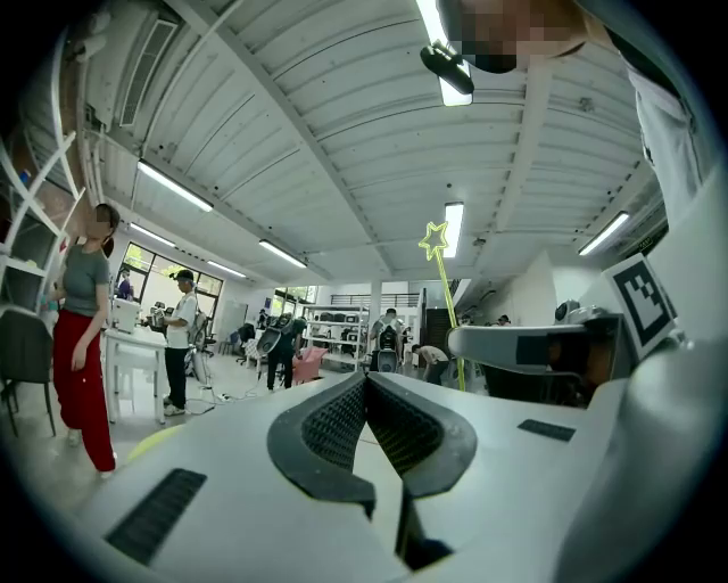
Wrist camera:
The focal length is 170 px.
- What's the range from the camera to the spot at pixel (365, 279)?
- 4.88 metres
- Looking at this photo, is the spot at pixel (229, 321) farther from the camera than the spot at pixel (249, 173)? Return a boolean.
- true
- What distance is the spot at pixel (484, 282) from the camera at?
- 4.72 metres
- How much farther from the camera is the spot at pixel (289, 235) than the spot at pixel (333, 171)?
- 1.54 metres
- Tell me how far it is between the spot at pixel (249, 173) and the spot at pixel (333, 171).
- 1.19 metres
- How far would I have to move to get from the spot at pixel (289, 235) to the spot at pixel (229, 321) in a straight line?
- 4.37 metres
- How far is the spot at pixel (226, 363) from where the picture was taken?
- 3.82 metres
